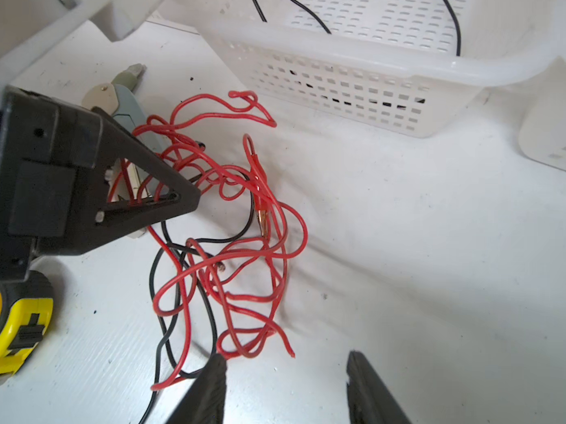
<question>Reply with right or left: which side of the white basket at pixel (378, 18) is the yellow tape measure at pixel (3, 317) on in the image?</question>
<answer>left</answer>
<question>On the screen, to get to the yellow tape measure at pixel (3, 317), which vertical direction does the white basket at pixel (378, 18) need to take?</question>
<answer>down</answer>
